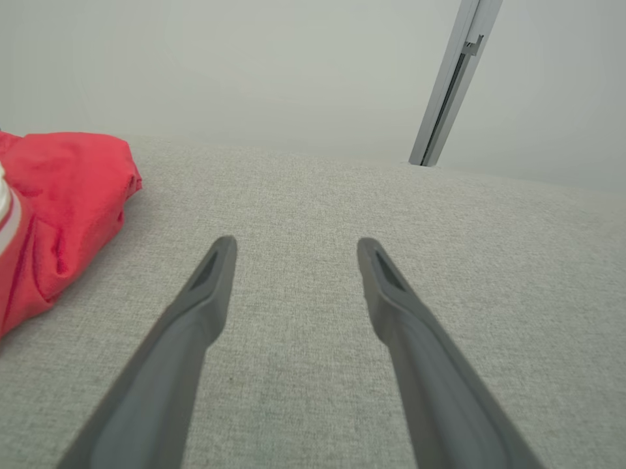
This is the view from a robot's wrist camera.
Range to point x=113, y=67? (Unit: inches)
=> 23.9 inches.
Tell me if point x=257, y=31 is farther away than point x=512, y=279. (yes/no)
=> Yes.
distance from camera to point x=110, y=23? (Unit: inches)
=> 22.0 inches.
